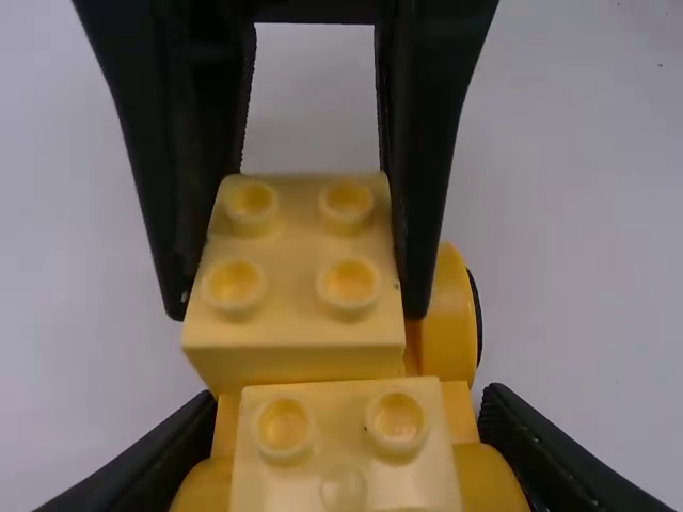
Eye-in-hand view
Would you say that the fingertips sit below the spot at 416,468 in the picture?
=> no
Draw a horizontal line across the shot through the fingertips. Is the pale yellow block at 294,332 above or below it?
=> above
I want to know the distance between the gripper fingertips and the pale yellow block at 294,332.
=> 3.9 cm
